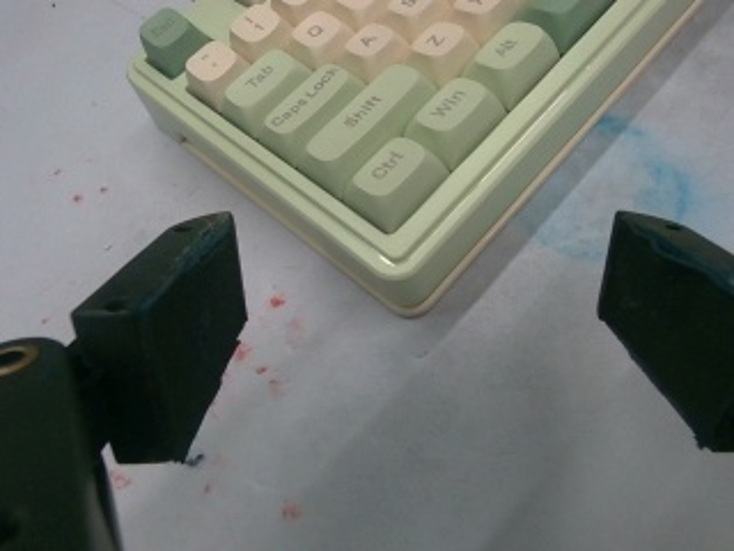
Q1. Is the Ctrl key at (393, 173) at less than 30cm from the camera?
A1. yes

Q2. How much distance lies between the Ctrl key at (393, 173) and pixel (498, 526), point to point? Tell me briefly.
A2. A straight line from the Ctrl key at (393, 173) to pixel (498, 526) would be 8.3cm long.

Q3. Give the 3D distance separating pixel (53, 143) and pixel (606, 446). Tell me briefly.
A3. distance from pixel (53, 143) to pixel (606, 446) is roughly 24.6cm

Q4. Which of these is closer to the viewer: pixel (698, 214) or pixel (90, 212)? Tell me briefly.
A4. Weighing pixel (698, 214) against pixel (90, 212) for camera distance, the nearer is pixel (698, 214).

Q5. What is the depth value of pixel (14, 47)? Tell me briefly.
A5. Pixel (14, 47) lies at roughly 28.6cm from the camera.

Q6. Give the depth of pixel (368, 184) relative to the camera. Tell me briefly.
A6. From the viewpoint of this photo, pixel (368, 184) is 12.2cm away.

